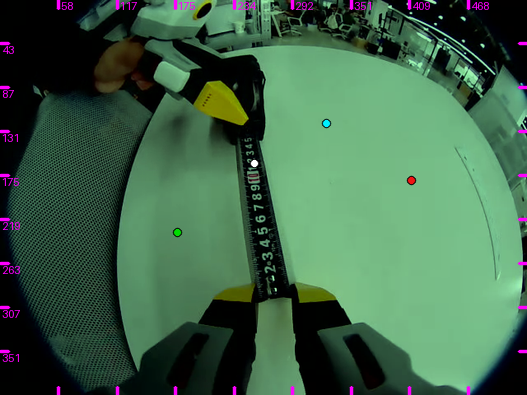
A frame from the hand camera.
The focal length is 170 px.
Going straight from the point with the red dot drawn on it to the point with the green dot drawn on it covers 27 cm.
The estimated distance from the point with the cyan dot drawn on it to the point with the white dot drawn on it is 12 cm.
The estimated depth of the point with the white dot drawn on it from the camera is 15 cm.
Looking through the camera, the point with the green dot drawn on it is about 15 cm away.
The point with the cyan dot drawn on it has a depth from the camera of 20 cm.
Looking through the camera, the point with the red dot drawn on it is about 16 cm away.
